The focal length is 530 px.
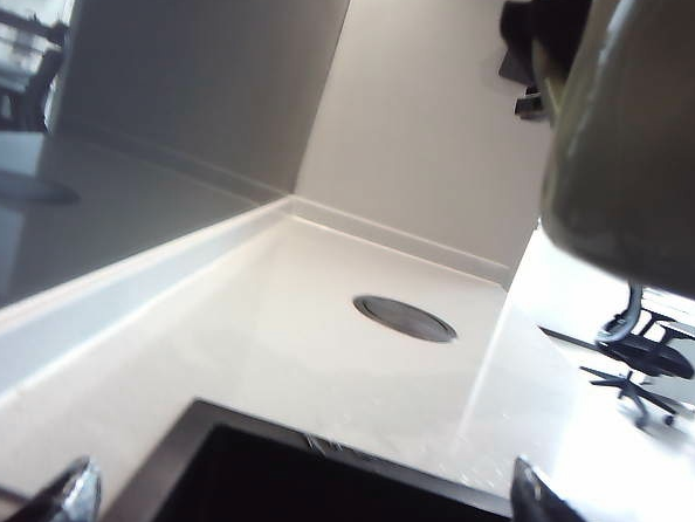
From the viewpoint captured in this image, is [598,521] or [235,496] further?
[598,521]

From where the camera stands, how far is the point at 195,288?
2.170 feet

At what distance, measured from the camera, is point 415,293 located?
999 mm

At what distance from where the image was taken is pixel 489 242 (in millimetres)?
1310

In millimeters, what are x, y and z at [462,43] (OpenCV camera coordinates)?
(267, -502, 1235)

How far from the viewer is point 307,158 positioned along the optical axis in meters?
1.32

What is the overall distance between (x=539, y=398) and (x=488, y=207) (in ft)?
2.33

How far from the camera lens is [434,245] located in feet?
4.33

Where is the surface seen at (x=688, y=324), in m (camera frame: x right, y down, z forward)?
(1.943, 0.364, 3.015)

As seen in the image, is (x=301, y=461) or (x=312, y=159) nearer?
(x=301, y=461)

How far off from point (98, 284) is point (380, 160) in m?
0.94

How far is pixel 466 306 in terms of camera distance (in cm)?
102.0

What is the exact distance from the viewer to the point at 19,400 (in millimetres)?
354

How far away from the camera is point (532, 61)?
0.19 meters

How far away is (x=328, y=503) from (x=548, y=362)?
54.9 cm

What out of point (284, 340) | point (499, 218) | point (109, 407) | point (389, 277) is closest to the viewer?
point (109, 407)

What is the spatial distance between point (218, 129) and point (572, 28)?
1.879ft

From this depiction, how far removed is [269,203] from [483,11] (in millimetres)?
660

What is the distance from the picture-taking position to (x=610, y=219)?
113 millimetres

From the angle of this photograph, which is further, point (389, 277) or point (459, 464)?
point (389, 277)

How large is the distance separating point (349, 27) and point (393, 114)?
22.3 cm

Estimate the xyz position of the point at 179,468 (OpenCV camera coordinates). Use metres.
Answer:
(-0.104, 0.129, 0.331)

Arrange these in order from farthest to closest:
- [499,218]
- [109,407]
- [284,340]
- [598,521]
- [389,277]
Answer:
[499,218] > [389,277] > [284,340] > [598,521] > [109,407]
